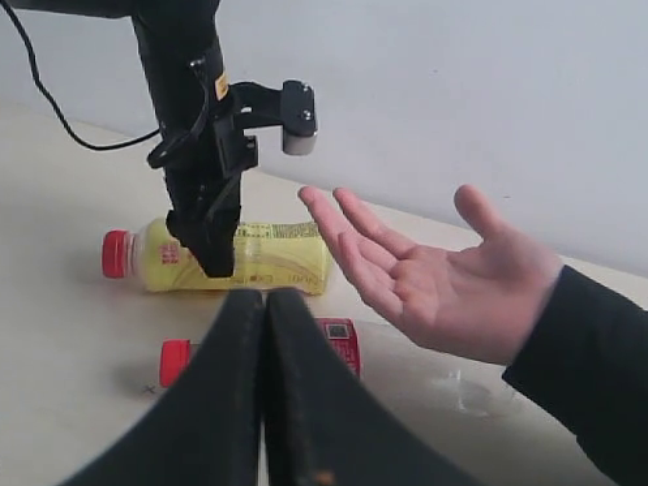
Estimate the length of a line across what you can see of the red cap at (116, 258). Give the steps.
True span ≈ 3.9 cm
Edges: (116, 231), (116, 278)
Apparent span = 278 − 231 = 47 px
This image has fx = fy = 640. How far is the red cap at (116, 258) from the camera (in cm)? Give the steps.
Distance = focal length × true span ÷ apparent span = 640 × 3.9 ÷ 47 = 53.1 cm
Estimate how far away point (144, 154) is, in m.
0.84
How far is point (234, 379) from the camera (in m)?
0.08
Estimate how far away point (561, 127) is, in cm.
62.7
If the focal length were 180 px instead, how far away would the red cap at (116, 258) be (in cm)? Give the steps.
Distance = focal length × true span ÷ apparent span = 180 × 3.9 ÷ 47 = 14.9 cm
